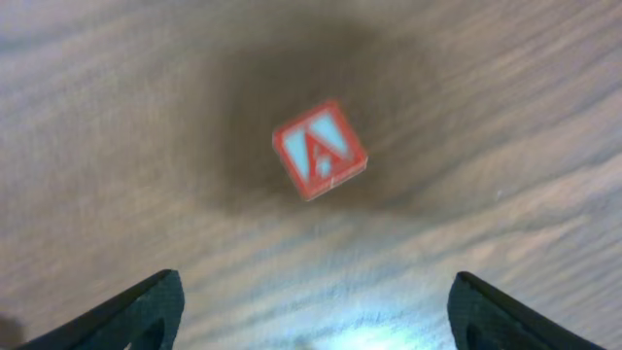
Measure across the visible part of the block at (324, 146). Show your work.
Physical size ≈ 3.1 cm
Edge pixels: (286, 168), (353, 131)
Size in pixels = sqrt((353 - 286)^2 + (168 - 131)^2) = 77 px
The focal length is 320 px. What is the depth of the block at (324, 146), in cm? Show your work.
Depth = focal length * physical size / size in pixels = 320 * 3.1 / 77 = 12.9 cm
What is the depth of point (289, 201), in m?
0.16
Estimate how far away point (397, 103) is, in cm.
15.6
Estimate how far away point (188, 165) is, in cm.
16.2
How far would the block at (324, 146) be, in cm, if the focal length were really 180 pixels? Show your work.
Depth = focal length * physical size / size in pixels = 180 * 3.1 / 77 = 7.2 cm
